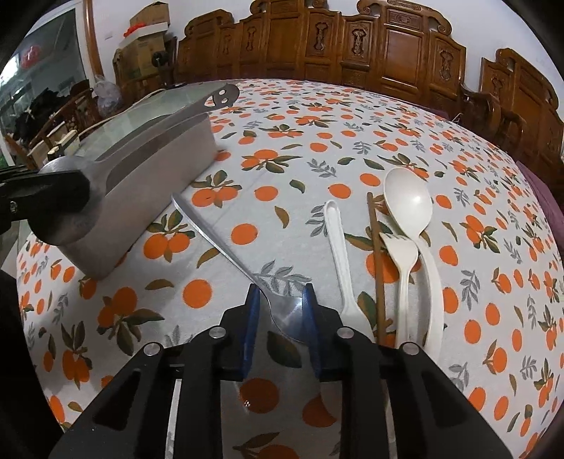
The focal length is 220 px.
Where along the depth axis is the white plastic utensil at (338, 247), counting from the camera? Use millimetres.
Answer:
152 mm.
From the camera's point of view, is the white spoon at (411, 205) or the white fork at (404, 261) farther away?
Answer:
The white spoon.
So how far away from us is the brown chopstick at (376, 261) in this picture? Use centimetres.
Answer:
14.2 cm.
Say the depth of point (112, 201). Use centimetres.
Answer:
13.1 cm.
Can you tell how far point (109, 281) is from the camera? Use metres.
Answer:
0.141 m.
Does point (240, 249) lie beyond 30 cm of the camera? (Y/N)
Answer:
N.
